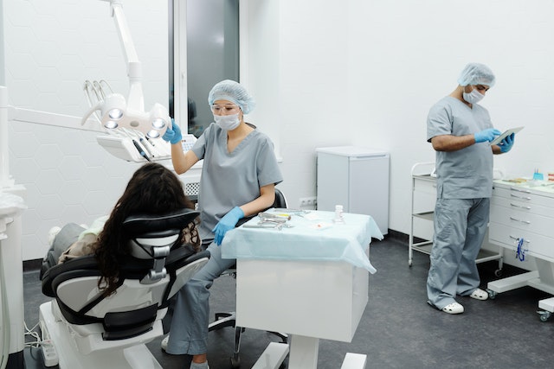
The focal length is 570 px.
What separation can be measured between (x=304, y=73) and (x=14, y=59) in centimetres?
229

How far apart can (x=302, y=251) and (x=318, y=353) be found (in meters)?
0.92

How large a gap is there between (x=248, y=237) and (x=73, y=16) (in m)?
2.54

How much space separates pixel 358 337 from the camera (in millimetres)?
3021

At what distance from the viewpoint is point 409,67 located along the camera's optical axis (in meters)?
4.58

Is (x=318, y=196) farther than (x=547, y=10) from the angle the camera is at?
Yes

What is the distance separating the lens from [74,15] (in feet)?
12.8

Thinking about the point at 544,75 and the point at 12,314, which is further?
the point at 544,75

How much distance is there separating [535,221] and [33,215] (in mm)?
3248

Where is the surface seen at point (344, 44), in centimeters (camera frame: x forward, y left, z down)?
(512, -60, -126)

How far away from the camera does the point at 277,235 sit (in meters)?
2.15

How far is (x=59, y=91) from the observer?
3928mm

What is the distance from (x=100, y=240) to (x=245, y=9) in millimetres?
3576

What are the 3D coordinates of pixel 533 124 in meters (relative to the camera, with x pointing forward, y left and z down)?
(3.71, -1.67, -0.39)

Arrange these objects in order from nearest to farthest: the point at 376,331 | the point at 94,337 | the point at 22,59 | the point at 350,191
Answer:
the point at 94,337
the point at 376,331
the point at 22,59
the point at 350,191

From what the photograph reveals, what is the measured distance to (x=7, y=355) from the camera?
2266 millimetres

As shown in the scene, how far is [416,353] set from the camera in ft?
9.33

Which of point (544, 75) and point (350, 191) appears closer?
point (544, 75)

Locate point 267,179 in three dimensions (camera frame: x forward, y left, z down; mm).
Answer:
(2746, 48, -25)

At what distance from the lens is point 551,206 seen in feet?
10.5

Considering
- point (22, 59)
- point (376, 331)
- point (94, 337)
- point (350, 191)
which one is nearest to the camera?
point (94, 337)

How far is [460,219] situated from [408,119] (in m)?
1.44

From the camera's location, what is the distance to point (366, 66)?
5.00 meters
